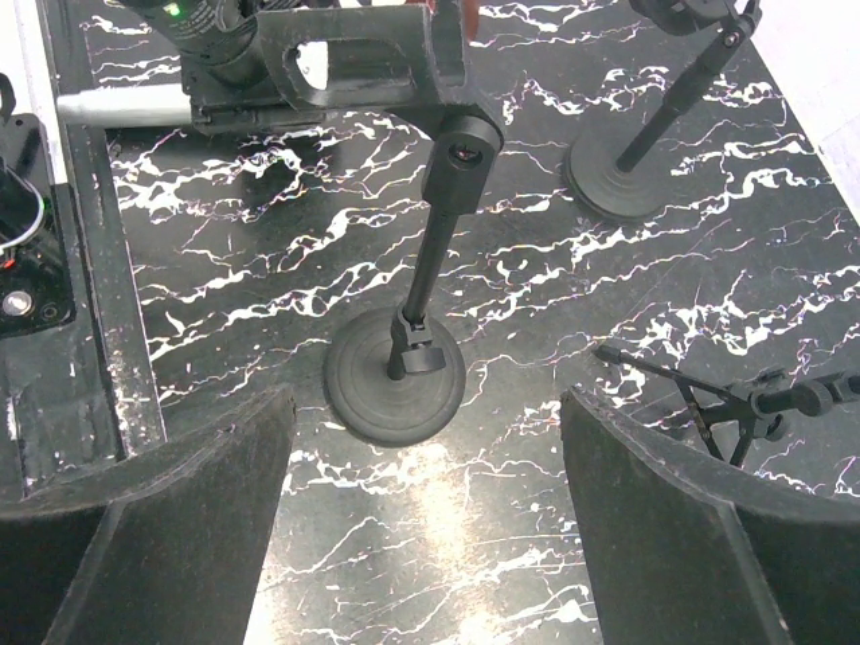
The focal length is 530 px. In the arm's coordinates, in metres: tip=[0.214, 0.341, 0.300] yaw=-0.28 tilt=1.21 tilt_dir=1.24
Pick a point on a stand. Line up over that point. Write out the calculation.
Stand: pixel (608, 175)
Going straight down, the gripper lands at: (377, 473)
Offset right in the image ≈ 0.209 m
Offset up in the image ≈ 0.276 m
Image right, in the arm's axes = (cos(yaw), sin(yaw)) = (cos(-0.28), sin(-0.28)) = (0.961, -0.276)
Image up, in the arm's axes = (-sin(yaw), cos(yaw)) = (0.276, 0.961)
Move = offset right * image right + offset up * image up = 0.209 * (0.961, -0.276) + 0.276 * (0.276, 0.961) = (0.277, 0.208) m
Target = tip + move = (0.214, 0.341) + (0.277, 0.208) = (0.491, 0.549) m
Length of the move = sqrt(0.277^2 + 0.208^2) = 0.346 m
Lined up to begin with (within 0.02 m)? 0.346 >= 0.02, so no
